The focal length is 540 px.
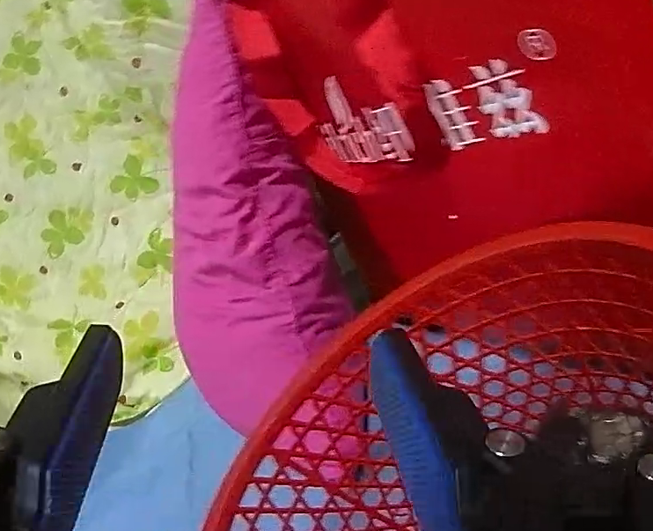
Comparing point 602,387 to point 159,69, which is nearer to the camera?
point 602,387

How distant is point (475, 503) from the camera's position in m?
0.08

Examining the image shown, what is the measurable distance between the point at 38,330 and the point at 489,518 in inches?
43.89

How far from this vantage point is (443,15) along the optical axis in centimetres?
21.6

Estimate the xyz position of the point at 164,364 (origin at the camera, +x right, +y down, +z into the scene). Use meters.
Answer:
(-0.290, 0.185, 0.950)

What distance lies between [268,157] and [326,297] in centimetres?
11.4

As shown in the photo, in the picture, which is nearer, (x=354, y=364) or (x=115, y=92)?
(x=354, y=364)

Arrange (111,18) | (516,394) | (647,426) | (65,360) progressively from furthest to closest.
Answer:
(65,360) > (111,18) > (516,394) > (647,426)

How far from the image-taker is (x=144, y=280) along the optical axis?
102.4cm

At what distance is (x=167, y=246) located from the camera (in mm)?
1011

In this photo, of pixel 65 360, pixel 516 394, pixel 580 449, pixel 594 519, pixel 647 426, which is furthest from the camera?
pixel 65 360

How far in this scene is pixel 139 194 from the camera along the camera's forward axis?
40.96 inches

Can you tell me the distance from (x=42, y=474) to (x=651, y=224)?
228 mm

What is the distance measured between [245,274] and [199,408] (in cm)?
37.6

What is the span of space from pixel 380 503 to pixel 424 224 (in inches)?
6.62

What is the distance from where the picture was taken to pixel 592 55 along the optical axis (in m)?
0.18

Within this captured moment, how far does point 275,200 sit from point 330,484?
209 mm

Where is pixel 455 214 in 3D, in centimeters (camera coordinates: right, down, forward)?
(7.4, -2.7, 30.2)

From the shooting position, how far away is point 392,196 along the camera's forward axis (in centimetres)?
34.6

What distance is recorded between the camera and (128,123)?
3.314 ft

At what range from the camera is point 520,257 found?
0.765 ft

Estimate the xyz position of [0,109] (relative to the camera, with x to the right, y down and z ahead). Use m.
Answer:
(-0.695, -0.323, 0.976)
